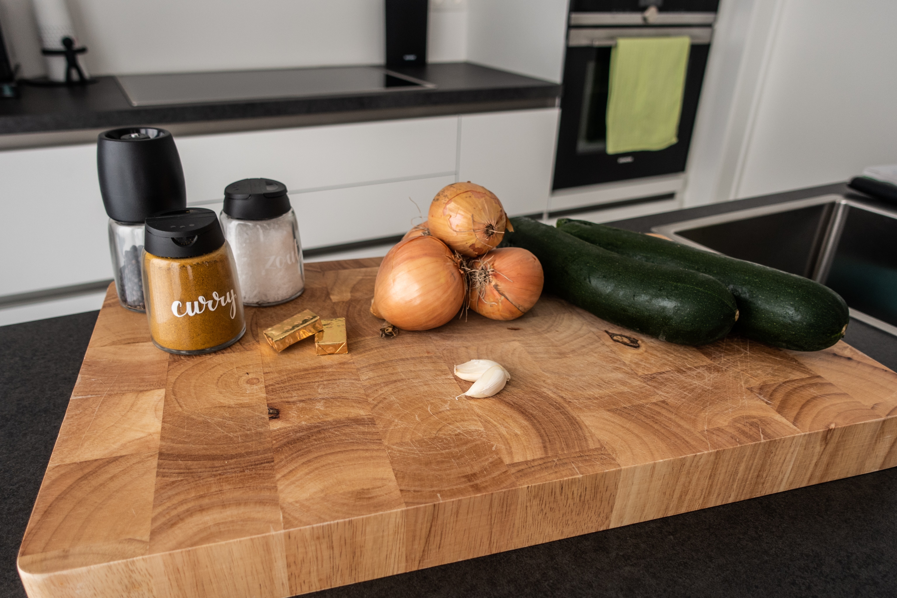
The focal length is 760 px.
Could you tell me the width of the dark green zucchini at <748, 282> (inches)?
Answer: Just about 2.0 inches.
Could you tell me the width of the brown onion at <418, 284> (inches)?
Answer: Just about 2.8 inches.
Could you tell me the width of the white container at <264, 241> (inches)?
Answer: Just about 2.1 inches.
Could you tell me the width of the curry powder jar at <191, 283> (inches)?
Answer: Just about 2.5 inches.
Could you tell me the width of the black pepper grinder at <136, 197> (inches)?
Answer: Just about 2.4 inches.
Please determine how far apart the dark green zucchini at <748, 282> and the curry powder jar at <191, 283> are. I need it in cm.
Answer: Just about 40.9 centimetres.
